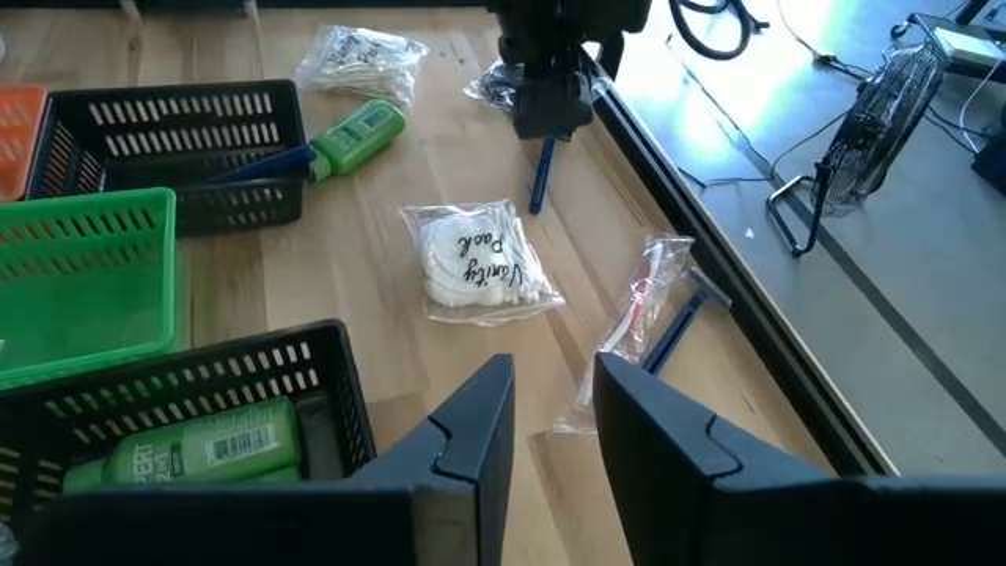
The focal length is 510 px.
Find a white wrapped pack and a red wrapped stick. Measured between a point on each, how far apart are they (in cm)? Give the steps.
White wrapped pack: pixel (472, 263), depth ≈ 34.2 cm
Red wrapped stick: pixel (637, 315), depth ≈ 36.3 cm
Difference across the image ≈ 12.2 cm
Depth difference = 36.3 - 34.2 = 2.1 cm
Straight-line distance = sqrt(difference across the image^2 + depth difference^2) = sqrt(12.2^2 + 2.1^2) = 12.4 cm
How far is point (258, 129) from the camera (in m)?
0.40
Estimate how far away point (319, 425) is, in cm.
28.2
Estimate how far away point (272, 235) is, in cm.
36.1
